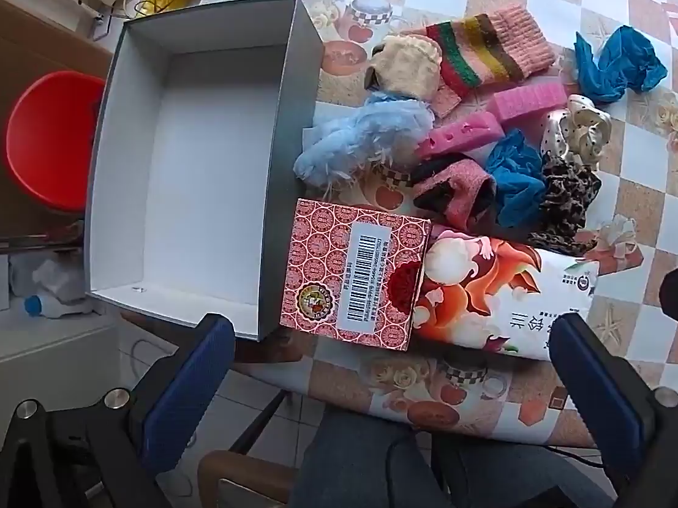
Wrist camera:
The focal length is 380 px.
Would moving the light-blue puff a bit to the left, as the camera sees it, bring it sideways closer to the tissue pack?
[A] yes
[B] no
[B]
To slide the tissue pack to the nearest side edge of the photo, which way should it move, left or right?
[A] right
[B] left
[A]
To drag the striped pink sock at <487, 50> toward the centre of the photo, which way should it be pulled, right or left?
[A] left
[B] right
[A]
